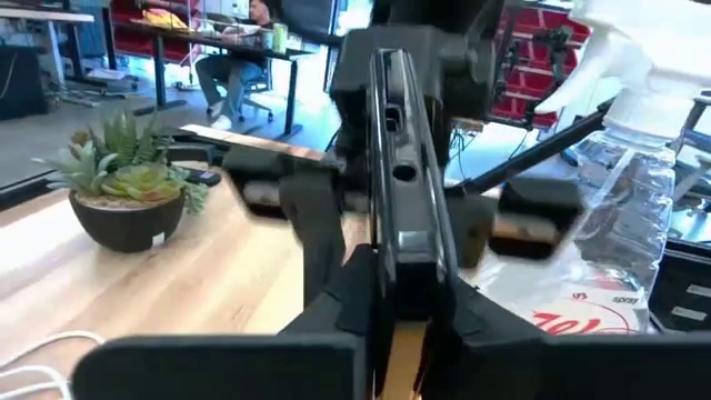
Is pixel (x=583, y=285) further back in the scene than pixel (x=21, y=57)? Write 1 for yes and 0 for no.
0
Give the 3D distance separating pixel (x=197, y=118) and pixel (x=134, y=66). Give it in m. Digits only.
1.33
Which is closer to where the photo was taken from, pixel (x=106, y=301) or pixel (x=134, y=66)?
pixel (x=106, y=301)
Guess how far pixel (x=309, y=129) is from the lens. Give it in m. Digits only.
3.48
In terms of distance from the camera, does pixel (x=197, y=118) exceed pixel (x=120, y=232)? Write 1 for yes and 0 for no.
1
In the actual world, pixel (x=21, y=57) is how far from pixel (x=583, y=285), in m? Digits only.
3.97
